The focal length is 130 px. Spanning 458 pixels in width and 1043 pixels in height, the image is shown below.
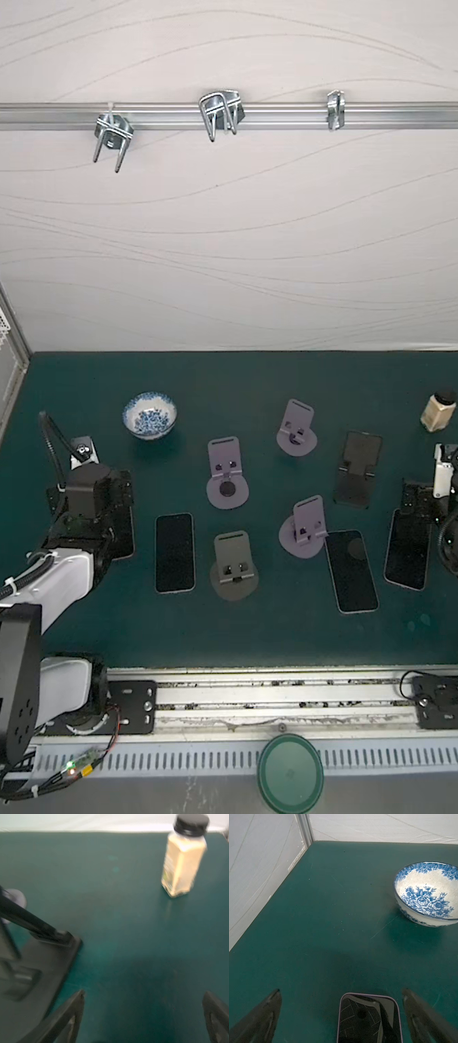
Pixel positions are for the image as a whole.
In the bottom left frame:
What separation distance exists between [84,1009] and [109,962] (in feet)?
0.171

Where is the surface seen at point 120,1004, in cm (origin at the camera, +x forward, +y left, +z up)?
(14.7, -0.9, -7.9)

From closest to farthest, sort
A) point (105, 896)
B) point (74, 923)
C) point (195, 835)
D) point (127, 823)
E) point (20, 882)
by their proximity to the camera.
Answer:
point (195, 835) < point (74, 923) < point (105, 896) < point (20, 882) < point (127, 823)

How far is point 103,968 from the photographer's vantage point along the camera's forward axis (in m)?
0.171

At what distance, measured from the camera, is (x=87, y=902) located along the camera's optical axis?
0.237 m

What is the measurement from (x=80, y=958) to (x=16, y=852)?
327 mm

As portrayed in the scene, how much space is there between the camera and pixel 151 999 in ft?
0.464

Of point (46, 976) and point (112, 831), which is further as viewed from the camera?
point (112, 831)

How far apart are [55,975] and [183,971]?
0.154 m

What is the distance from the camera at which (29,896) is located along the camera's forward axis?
0.874 ft

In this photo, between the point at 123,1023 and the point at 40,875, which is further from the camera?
the point at 40,875

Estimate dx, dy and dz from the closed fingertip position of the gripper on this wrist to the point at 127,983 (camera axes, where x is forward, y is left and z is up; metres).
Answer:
(0.062, 0.003, -0.013)

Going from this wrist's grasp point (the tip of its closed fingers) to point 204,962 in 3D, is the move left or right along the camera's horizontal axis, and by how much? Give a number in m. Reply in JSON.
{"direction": "right", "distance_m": 0.096}

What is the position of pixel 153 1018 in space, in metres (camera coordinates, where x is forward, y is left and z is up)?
(0.132, -0.041, -0.090)

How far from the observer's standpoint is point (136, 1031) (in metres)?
0.131

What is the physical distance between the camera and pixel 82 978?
16.9cm

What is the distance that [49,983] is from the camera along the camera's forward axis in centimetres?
16.6

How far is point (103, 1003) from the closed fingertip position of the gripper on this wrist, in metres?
0.072

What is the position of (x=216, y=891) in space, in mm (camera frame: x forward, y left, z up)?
(204, -190, 65)

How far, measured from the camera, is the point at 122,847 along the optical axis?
1.059ft

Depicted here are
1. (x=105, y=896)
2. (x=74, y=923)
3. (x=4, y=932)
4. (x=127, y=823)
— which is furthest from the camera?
(x=127, y=823)

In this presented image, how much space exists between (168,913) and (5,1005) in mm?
223

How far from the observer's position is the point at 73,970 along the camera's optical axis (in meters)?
0.177

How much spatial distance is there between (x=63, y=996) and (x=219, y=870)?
344mm

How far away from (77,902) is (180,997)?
8.11 inches

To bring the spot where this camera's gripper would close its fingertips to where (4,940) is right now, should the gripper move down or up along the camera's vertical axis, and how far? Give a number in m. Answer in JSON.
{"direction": "up", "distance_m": 0.040}
